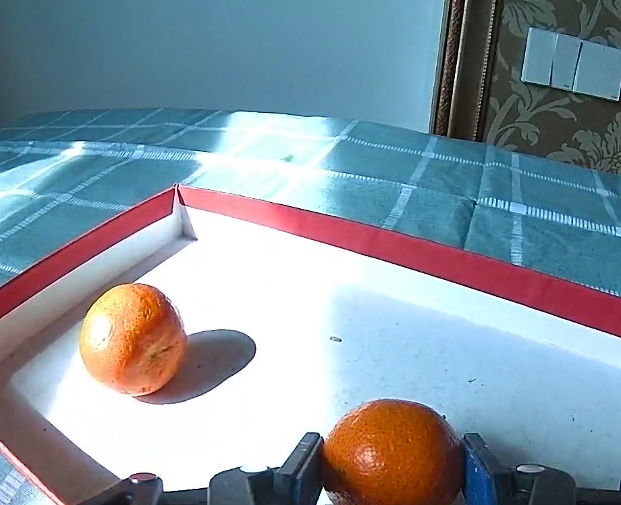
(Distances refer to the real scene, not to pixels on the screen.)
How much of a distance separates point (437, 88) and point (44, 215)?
57.0 cm

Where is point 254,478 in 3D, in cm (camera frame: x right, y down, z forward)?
(-1.2, 4.4, 9.2)

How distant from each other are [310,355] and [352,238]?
72 millimetres

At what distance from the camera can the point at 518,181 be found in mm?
435

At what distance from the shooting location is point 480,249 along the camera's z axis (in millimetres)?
320

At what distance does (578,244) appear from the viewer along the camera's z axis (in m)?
0.332

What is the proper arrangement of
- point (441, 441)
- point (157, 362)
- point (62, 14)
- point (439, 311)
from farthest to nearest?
point (62, 14)
point (439, 311)
point (157, 362)
point (441, 441)

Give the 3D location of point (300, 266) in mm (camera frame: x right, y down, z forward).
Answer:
(-5, 8, 280)

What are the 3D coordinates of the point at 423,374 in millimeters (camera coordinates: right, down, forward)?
(49, 52, 210)

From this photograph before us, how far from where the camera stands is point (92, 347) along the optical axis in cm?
18.2

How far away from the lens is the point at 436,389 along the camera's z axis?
0.202 m

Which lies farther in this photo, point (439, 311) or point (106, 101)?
point (106, 101)

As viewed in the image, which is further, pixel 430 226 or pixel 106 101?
pixel 106 101

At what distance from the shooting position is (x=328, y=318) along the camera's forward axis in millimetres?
244

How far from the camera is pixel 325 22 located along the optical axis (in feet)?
2.445

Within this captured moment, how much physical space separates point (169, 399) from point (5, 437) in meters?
0.078

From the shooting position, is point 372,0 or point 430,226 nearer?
point 430,226

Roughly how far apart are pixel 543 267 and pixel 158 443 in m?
0.250

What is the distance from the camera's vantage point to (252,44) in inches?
30.85

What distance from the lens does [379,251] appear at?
0.848ft

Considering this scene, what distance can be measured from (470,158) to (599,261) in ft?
0.668

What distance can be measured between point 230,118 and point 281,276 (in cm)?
36.8

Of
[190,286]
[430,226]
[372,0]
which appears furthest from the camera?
[372,0]
